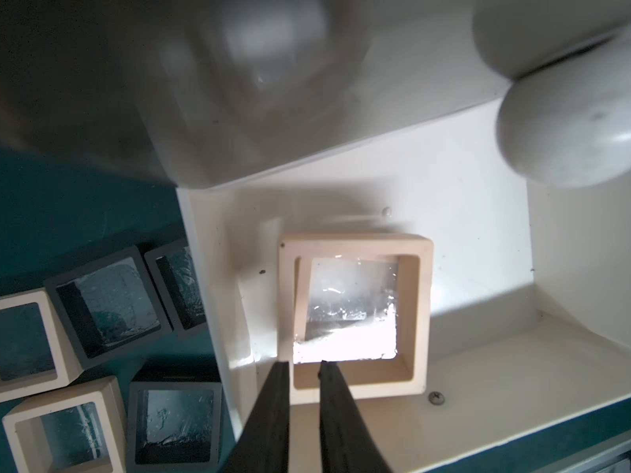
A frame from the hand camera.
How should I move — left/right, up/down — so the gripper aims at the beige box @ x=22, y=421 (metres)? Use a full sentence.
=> The in-plane displacement between the gripper axis and the beige box @ x=22, y=421 amounts to 0.213 meters left and 0.120 meters down.
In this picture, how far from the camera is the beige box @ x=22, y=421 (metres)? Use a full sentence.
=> From the lens, the beige box @ x=22, y=421 is about 0.197 meters away.
